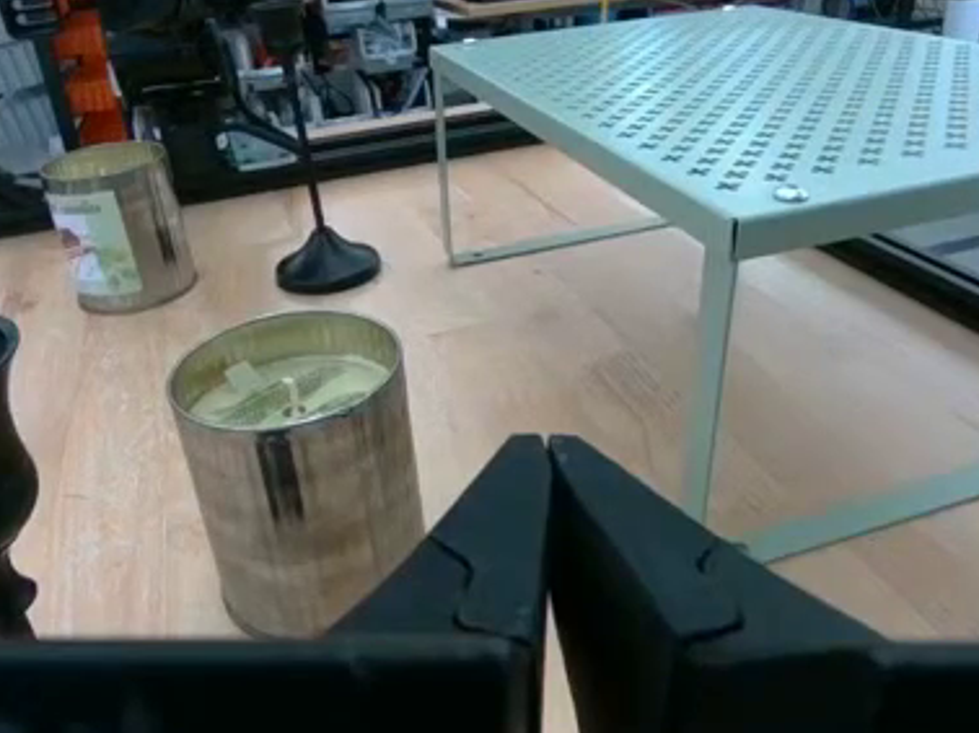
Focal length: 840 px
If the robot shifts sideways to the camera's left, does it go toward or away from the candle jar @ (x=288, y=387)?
Toward
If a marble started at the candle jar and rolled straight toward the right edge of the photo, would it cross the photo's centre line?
Yes
